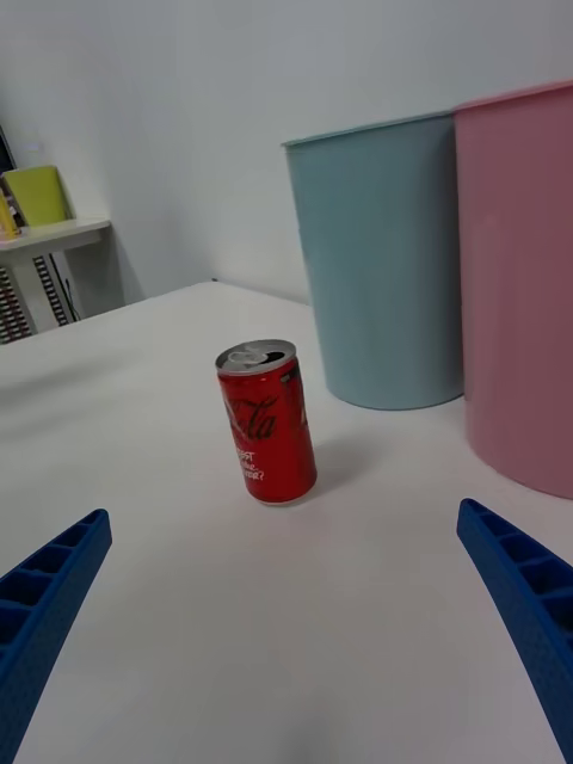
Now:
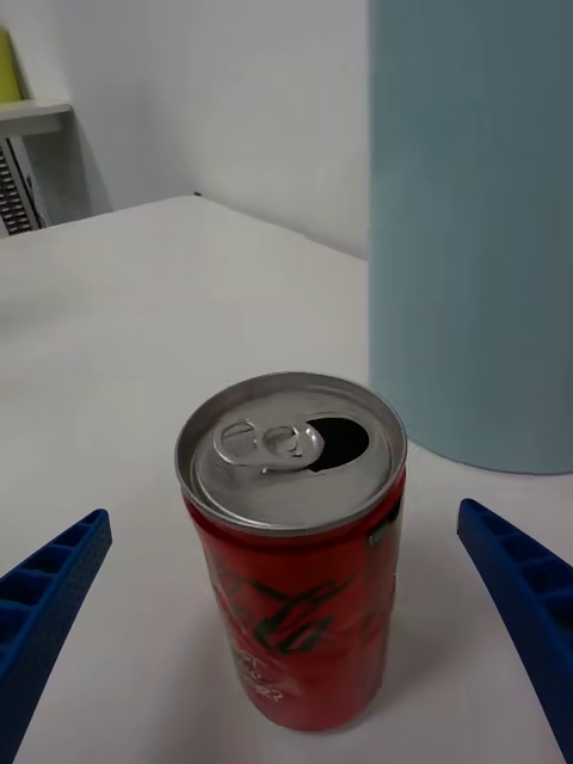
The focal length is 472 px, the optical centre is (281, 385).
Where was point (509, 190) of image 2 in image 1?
[354, 260]
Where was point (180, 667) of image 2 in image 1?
[220, 496]
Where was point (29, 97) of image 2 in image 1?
[73, 217]
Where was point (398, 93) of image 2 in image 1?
[305, 222]
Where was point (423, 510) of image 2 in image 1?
[347, 429]
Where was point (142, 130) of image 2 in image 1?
[169, 237]
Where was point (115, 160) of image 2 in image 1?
[147, 260]
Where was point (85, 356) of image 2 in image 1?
[148, 384]
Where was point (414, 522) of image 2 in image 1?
[342, 434]
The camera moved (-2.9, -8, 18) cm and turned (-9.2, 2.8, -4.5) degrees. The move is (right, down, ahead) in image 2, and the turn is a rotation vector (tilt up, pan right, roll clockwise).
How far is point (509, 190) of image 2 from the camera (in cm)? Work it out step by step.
Match in image 1: (354, 260)
Lens distortion: small
Without the rotation = (354, 260) rotated by (9.2, -2.8, 4.5) degrees = (347, 182)
Disparity in x = 347 - 509 = -162 px
Pixels from centre = 347 - 281 = 66 px
Depth = (focal length × move right - pixels from centre × move ahead) / disparity = (472 × (-2.9) - 66 × 18) / (-162) = (-1368.8 - 1188) / (-162) = -2556.8 / (-162) = 15.8 cm
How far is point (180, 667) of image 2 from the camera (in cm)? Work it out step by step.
Match in image 1: (220, 496)
Lens distortion: small
Without the rotation = (220, 496) rotated by (9.2, -2.8, 4.5) degrees = (193, 413)
Disparity in y = 413 - 667 = -254 px
Pixels from centre = 413 - 385 = 28 px
Depth = (focal length × move down - pixels from centre × move ahead) / disparity = (472 × (-8) - 28 × 18) / (-254) = (-3776 - 504) / (-254) = -4280 / (-254) = 16.9 cm
